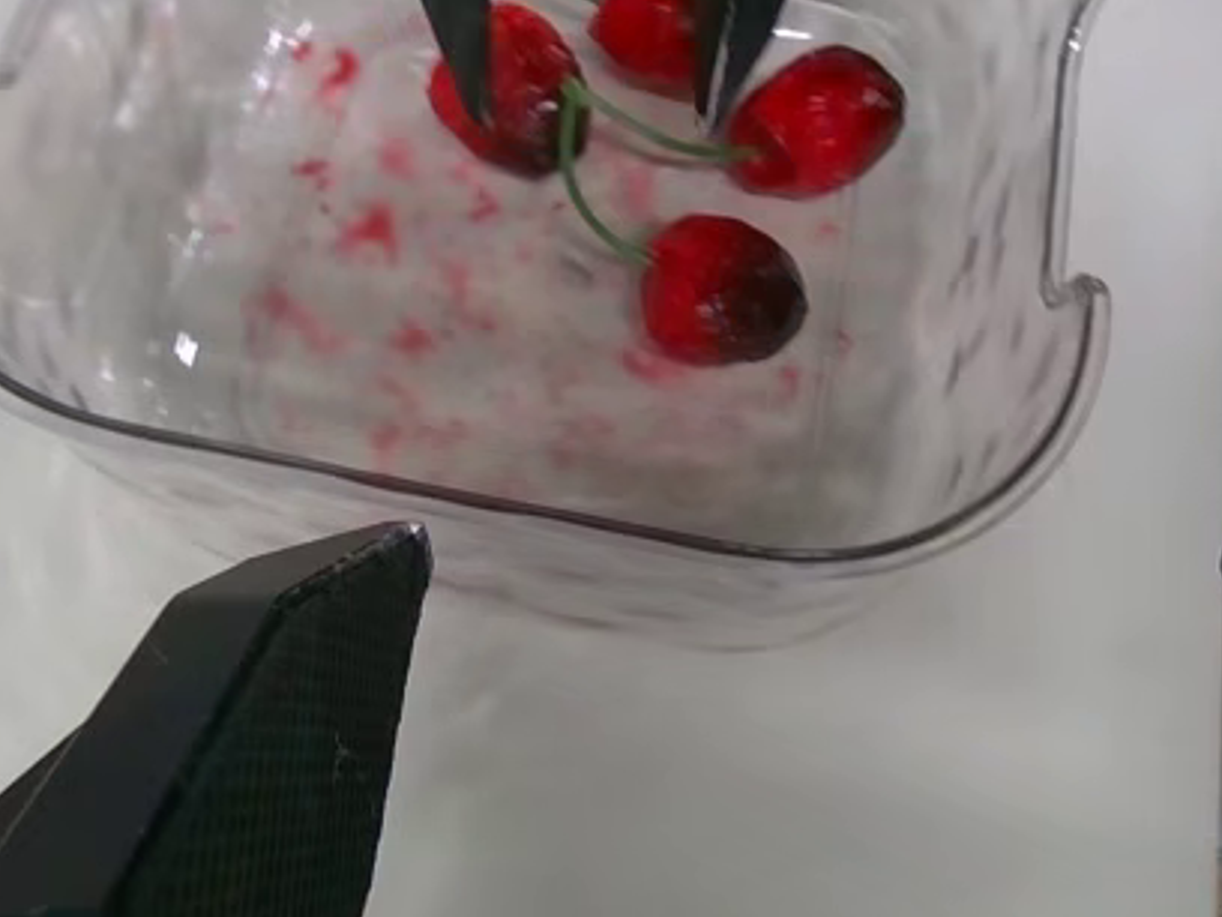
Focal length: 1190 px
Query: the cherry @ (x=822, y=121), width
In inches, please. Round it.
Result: 1in
